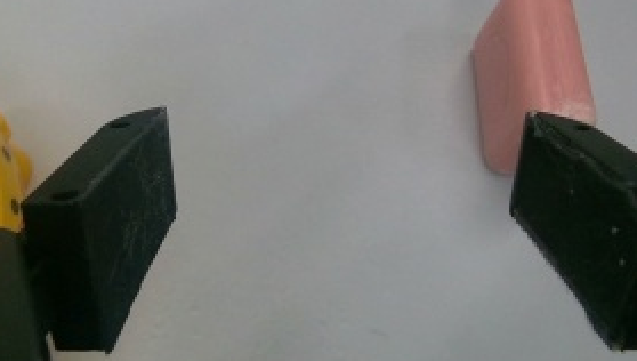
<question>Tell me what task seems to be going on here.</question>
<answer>Possibly picking up an object with a gripper</answer>
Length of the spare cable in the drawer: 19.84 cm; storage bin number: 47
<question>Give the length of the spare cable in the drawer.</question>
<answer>19.84 cm</answer>
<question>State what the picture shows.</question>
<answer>The picture shows an open black gripper over a light grey surface, with a pink block-like object at the upper right and part of a spotted yellow object at the left edge.</answer>
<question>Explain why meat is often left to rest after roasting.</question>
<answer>Resting lets the juices settle back through the meat so that fewer run out when it is cut.</answer>
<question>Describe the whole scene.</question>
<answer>Two black gripper fingers reach in from the left and right over a plain light grey surface. A pink block-shaped object is at the upper right, partly behind the right finger. At the left edge, part of a yellow object with dark spots is visible.</answer>
<question>whats closer to the camera point (631, 183) or point (466, 275)</question>
<answer>point (631, 183)</answer>
